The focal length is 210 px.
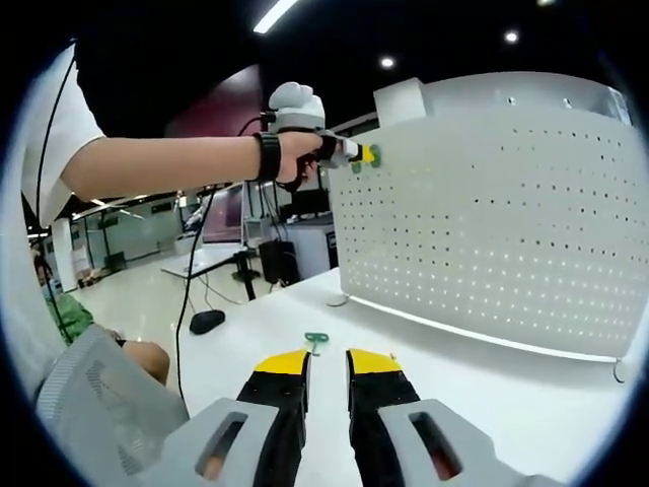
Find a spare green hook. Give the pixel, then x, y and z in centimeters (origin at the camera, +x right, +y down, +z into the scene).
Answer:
(315, 339), at (-2.1, 16.1, 36.5)

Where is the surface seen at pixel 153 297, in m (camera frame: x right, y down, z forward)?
(-2.721, 0.739, 2.479)

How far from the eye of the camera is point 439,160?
27.9 cm

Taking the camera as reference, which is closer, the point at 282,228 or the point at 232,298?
the point at 232,298

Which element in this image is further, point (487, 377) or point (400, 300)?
point (400, 300)

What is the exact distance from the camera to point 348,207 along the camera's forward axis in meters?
0.455

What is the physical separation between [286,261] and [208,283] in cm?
152.4

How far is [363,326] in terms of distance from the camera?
400 mm

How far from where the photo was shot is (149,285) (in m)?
3.020

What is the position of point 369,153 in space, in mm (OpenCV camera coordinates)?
(73, -167, 337)

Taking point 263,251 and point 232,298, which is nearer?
point 232,298

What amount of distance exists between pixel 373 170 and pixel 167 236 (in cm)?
605.6

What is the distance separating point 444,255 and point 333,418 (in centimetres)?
29.2

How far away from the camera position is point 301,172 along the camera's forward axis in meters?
0.285

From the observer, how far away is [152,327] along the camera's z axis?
1.705 metres

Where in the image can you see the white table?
[487,386]

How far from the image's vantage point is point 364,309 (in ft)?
1.513

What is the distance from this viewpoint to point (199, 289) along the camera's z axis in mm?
2827

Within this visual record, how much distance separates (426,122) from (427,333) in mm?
362
